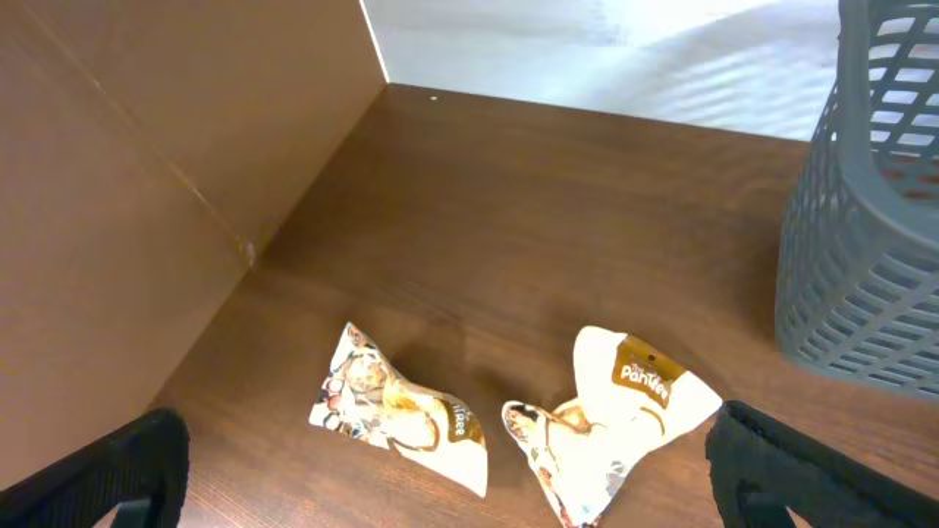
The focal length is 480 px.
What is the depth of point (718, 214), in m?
0.61
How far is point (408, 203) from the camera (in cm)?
71.2
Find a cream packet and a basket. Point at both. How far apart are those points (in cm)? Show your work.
Cream packet: pixel (396, 415), depth: about 48.9 cm
Basket: pixel (859, 247), depth: about 31.6 cm
Gap across the image: about 37.6 cm
Depth gap = 48.9 - 31.6 = 17.3 cm
Distance = sqrt(gap across the image^2 + depth gap^2) = sqrt(37.6^2 + 17.3^2) = 41.4 cm
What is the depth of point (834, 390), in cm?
47.7
